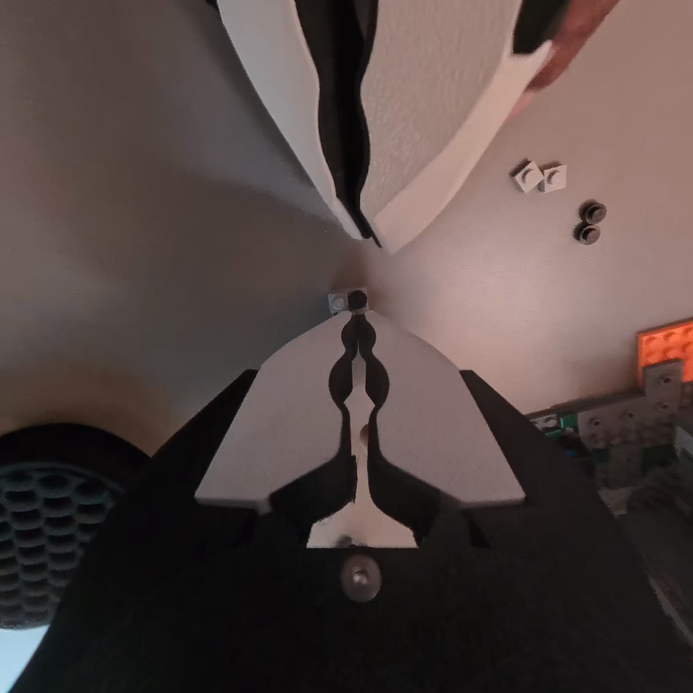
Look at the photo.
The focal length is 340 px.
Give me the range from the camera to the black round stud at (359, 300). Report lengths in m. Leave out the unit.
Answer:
0.143
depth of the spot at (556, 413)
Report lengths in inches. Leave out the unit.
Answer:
6.8
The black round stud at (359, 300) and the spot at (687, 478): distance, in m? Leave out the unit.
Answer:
0.196
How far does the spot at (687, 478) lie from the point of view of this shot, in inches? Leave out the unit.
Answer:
6.9
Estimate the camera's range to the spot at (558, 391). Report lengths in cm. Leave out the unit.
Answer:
17.0
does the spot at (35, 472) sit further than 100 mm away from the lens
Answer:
Yep
